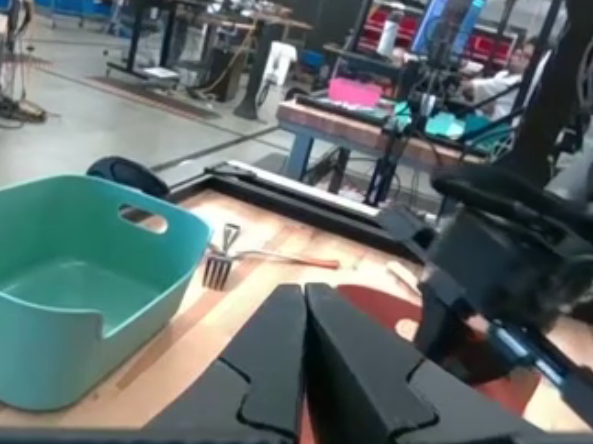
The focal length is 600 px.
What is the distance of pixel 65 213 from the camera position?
1.604 feet

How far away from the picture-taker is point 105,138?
395.3 cm

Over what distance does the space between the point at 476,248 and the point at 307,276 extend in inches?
13.01

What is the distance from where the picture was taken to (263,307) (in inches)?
3.67

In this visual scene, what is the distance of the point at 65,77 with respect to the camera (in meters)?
5.125

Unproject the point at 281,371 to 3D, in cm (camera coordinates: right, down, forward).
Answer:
(-0.2, 1.8, 7.1)

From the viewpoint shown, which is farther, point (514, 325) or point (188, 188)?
point (188, 188)

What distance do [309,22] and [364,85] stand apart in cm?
295.7

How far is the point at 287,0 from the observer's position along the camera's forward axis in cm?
491.1

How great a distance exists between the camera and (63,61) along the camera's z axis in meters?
5.251

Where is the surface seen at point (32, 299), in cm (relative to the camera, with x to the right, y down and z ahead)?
(-20.1, 5.9, 43.9)

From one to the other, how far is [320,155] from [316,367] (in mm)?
2384

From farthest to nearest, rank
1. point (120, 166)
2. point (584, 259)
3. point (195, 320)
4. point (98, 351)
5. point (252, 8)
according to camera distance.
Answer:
point (252, 8)
point (120, 166)
point (195, 320)
point (98, 351)
point (584, 259)

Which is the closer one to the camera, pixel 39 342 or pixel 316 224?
pixel 39 342

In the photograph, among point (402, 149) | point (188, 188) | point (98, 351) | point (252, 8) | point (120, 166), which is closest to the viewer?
point (98, 351)

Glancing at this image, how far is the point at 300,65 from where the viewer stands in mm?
5022

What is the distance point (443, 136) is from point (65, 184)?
1521 millimetres

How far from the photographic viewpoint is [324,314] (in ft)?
0.296

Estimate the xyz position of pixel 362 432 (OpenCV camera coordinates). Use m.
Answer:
(0.007, 0.024, 0.069)

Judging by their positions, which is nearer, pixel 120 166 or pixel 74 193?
pixel 74 193

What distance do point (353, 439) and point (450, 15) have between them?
255.6 cm

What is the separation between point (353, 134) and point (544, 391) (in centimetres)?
135.5

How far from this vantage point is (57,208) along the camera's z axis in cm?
48.3
